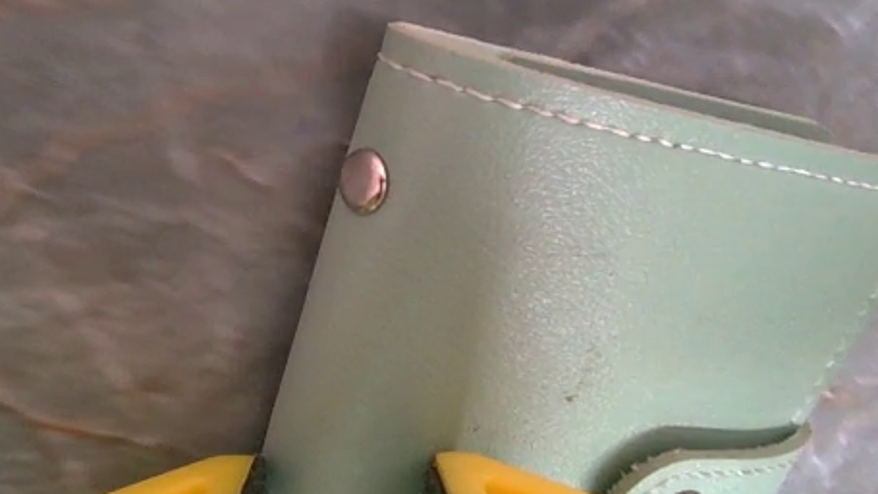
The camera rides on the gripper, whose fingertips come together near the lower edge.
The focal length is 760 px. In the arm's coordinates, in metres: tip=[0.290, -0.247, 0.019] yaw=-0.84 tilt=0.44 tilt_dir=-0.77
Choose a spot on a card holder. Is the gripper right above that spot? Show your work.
Card holder: pixel (593, 303)
Spot straight below the gripper: (341, 489)
Offset right in the picture ~ 0.025 m
Offset up in the picture ~ 0.026 m
Picture right, in the arm's axes = (cos(yaw), sin(yaw)) = (cos(-0.84), sin(-0.84)) = (0.667, -0.745)
Picture up, in the arm's axes = (-sin(yaw), cos(yaw)) = (0.745, 0.667)
Move = offset right * picture right + offset up * picture up = 0.025 * (0.667, -0.745) + 0.026 * (0.745, 0.667) = (0.036, -0.001) m
Goal = tip + move = (0.290, -0.247) + (0.036, -0.001) = (0.326, -0.248) m
Length of the move = sqrt(0.036**2 + (-0.001)**2) = 0.036 m
Lined up (within 0.02 m)? 0.036 >= 0.02, so no
